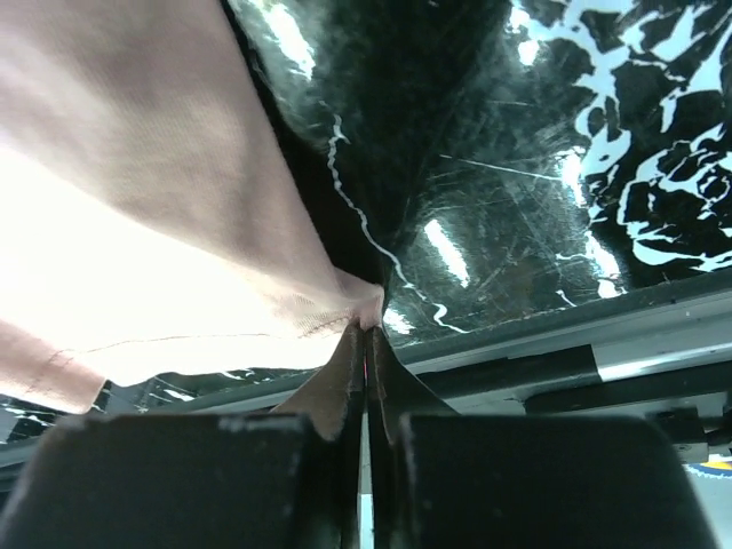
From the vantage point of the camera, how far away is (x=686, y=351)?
0.506 ft

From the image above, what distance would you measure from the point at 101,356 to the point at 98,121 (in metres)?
0.13

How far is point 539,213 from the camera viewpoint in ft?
0.36

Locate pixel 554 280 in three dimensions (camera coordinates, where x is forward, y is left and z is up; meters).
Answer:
(0.129, -0.053, 0.000)

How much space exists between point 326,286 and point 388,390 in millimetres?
37

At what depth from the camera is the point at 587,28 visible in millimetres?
76

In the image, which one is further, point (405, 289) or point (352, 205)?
point (405, 289)

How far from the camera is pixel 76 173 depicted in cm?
8.4

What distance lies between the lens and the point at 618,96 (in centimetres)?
8.5

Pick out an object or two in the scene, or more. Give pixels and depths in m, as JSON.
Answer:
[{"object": "shirt", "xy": [149, 229], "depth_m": 0.096}]

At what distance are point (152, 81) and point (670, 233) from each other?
0.392 ft

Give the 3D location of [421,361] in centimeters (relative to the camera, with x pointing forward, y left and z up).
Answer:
(18.8, -2.1, -3.5)

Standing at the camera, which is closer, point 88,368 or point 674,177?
point 674,177

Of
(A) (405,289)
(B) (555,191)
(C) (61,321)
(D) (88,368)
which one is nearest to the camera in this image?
(B) (555,191)

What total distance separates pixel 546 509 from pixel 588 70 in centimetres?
8.0

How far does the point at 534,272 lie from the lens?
0.13 meters

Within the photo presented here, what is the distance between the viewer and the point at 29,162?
0.268 ft

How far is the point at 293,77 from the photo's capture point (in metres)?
0.09
